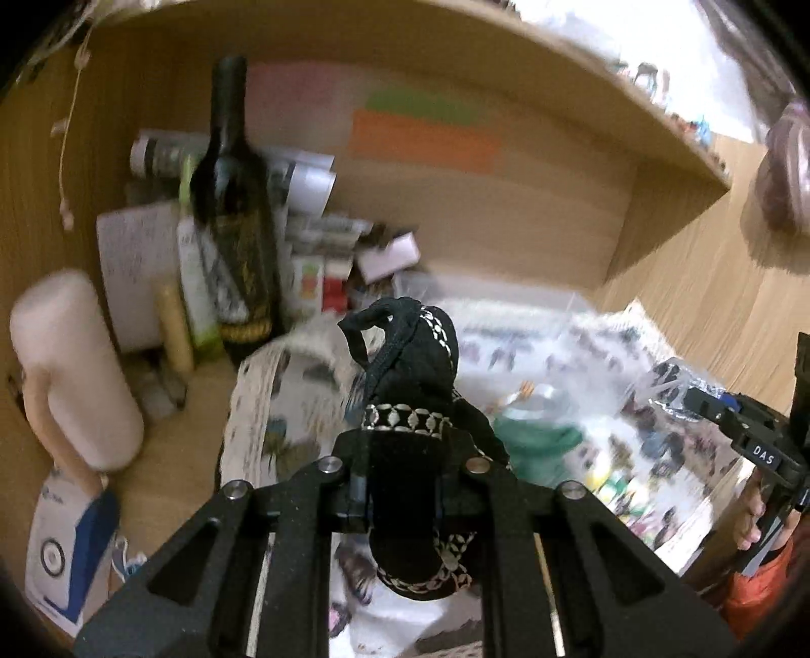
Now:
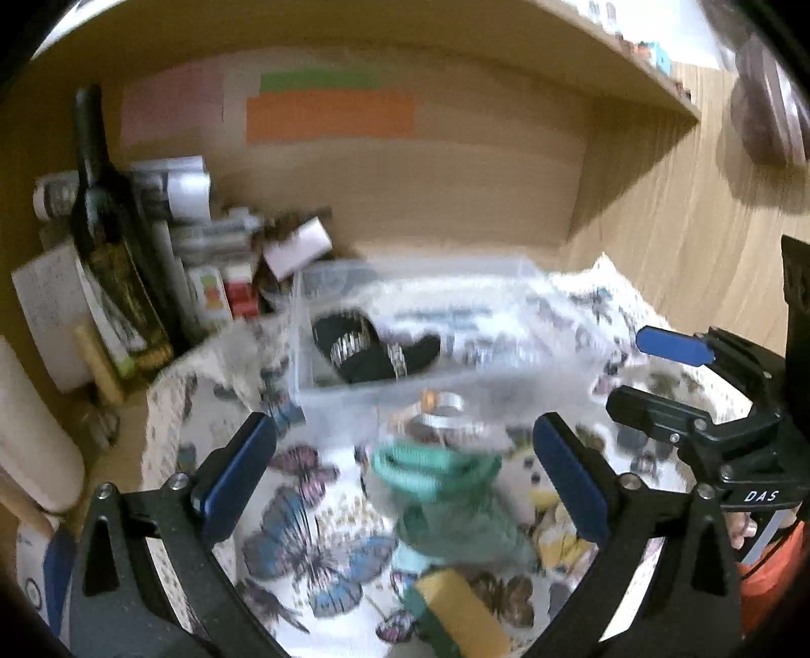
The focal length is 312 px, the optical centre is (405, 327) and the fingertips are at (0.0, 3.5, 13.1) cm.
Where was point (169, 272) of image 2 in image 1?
[278, 255]
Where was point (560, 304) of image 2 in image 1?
[598, 338]
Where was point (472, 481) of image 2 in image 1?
[564, 445]
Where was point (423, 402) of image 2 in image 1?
[522, 390]
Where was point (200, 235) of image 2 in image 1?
[307, 227]
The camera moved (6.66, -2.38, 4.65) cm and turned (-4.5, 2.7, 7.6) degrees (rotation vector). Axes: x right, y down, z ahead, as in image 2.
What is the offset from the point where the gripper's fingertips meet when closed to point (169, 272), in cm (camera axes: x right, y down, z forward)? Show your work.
Same point in image 1: (278, 255)
Lens distortion: too large to triangulate
Depth ~ 21.7 cm
Right of the camera ~ -21.0 cm
Down from the camera ~ -4.9 cm
From the fingertips = (right, down, depth) - fingertips = (-21.0, -4.9, 21.7) - (0.0, 3.5, 13.1) = (-21.0, -8.4, 8.6) cm
Between the fingers? no
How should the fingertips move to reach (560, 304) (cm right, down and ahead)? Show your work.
Same point in image 1: (598, 338)
Lens distortion: too large to triangulate
Depth ~ 28.6 cm
Right of the camera ~ 15.7 cm
Down from the camera ~ -2.3 cm
From the fingertips = (right, down, depth) - fingertips = (15.7, -2.3, 28.6) - (0.0, 3.5, 13.1) = (15.7, -5.8, 15.5) cm
Between the fingers? no
